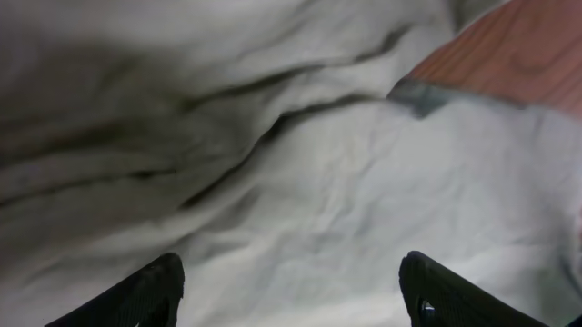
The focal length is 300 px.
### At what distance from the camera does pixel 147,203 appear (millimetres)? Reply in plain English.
It's about 161 mm away.

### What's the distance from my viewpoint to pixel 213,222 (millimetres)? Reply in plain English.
Roughly 172 mm.

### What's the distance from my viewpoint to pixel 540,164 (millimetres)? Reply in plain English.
278 mm from the camera.

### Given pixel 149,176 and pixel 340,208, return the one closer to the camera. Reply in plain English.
That's pixel 149,176.

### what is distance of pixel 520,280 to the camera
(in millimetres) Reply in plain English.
Maybe 251 mm.

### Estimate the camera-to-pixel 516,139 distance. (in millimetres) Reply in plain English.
270 mm from the camera.

